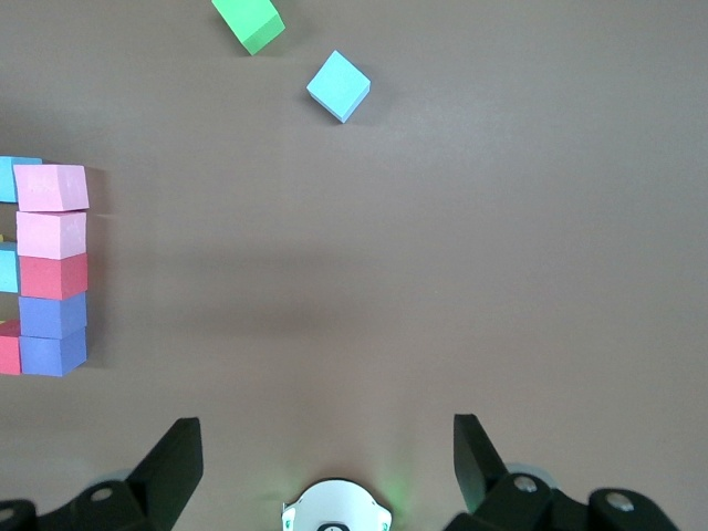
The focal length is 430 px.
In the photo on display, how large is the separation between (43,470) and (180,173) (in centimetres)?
57.6

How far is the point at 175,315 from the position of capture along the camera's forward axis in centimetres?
67.6

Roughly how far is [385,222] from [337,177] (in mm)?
97

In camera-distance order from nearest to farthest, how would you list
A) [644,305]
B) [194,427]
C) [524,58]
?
[194,427]
[524,58]
[644,305]

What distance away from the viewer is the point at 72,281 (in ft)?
2.07

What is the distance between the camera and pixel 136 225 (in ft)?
2.13

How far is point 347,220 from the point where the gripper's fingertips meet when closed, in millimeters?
497

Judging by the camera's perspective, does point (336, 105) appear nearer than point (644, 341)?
Yes

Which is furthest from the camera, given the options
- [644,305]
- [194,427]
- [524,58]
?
[644,305]

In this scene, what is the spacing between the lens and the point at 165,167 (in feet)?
2.07

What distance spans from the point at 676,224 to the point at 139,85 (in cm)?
81.7

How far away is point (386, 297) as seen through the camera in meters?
0.67

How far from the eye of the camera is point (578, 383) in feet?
2.27

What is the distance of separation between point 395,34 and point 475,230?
30.0 centimetres

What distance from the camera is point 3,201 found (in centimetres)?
59.9

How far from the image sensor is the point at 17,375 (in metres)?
0.70

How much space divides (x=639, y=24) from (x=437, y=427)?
666mm

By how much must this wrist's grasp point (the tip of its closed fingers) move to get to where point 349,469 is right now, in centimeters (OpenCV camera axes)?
(-0.2, 28.6, 56.4)

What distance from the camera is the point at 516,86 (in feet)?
1.98

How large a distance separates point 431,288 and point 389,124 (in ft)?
0.83

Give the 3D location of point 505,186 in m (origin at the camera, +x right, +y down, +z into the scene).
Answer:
(0.220, -0.120, 0.631)

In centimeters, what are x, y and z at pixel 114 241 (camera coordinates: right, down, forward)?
(-37.2, -3.9, 65.4)

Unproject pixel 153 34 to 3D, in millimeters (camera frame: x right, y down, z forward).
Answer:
(-285, -326, 594)

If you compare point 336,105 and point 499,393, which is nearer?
point 336,105

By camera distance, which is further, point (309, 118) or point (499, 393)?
point (499, 393)

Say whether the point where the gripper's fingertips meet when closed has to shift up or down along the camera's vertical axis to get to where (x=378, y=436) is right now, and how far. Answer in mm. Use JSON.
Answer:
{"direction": "down", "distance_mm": 224}

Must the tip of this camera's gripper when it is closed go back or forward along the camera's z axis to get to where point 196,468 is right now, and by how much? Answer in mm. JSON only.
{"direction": "back", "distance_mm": 18}
